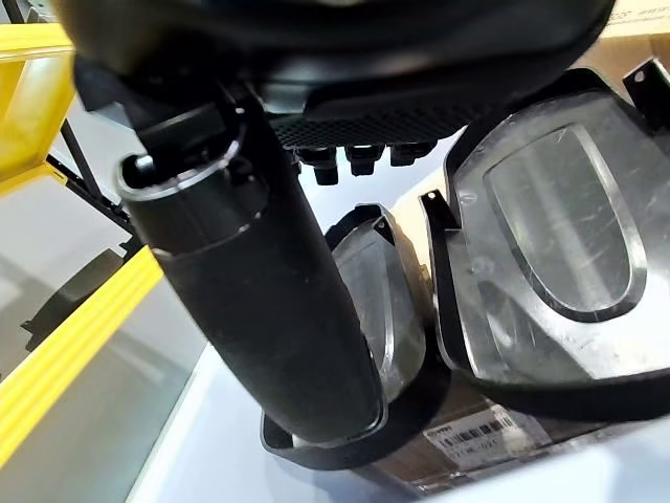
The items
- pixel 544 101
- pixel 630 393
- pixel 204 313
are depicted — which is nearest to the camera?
pixel 204 313

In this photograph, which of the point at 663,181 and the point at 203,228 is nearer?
the point at 203,228

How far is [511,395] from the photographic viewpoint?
0.15m

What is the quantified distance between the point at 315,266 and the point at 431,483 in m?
0.21

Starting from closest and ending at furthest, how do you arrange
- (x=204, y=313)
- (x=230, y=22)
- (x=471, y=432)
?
(x=230, y=22) < (x=204, y=313) < (x=471, y=432)

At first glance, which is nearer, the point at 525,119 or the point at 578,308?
the point at 578,308

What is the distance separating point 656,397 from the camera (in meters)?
0.12

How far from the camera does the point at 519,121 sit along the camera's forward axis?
10.87 inches

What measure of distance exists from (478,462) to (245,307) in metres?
0.20

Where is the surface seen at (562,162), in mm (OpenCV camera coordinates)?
(161, -69, 223)

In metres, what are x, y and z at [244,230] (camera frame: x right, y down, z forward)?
(-0.016, -0.006, 0.057)

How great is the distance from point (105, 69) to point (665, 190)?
0.798 ft

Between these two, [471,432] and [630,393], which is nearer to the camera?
[630,393]

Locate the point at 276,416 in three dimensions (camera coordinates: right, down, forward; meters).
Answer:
(-0.016, 0.043, 0.088)

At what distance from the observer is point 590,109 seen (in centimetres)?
23.1

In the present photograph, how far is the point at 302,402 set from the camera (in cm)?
8.4

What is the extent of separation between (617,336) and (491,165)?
0.564 ft

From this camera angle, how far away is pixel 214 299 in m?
0.06

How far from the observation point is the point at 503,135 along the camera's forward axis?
0.920 ft

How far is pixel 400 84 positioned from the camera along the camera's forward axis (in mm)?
56

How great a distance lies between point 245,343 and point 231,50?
55 mm

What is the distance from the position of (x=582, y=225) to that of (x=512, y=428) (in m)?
0.12

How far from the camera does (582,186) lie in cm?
20.1
